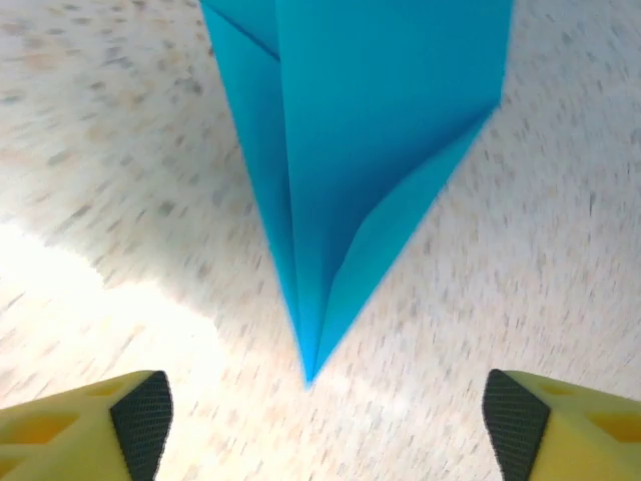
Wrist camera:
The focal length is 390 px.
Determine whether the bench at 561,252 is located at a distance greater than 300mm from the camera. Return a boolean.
False
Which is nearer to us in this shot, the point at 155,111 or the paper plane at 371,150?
point at 155,111
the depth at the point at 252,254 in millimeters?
135
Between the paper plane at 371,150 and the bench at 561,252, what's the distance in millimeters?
114
